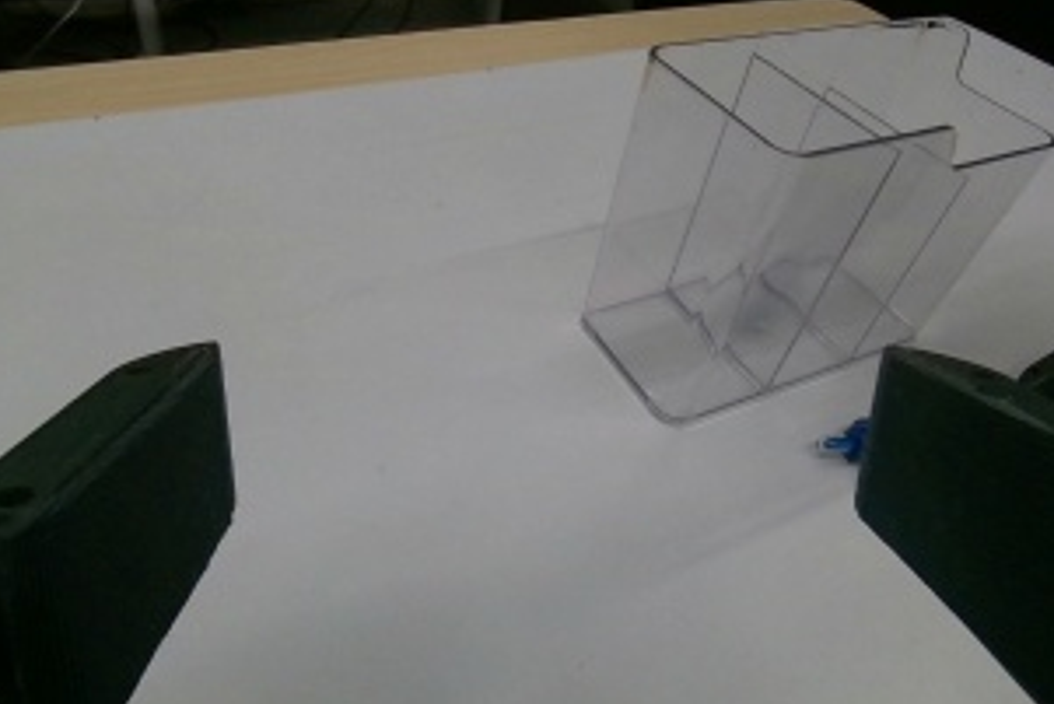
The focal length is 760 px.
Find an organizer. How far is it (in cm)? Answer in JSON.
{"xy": [824, 176], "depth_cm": 18.8}
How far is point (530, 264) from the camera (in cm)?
30.3
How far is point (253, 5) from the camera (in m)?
1.87
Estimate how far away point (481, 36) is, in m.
0.49
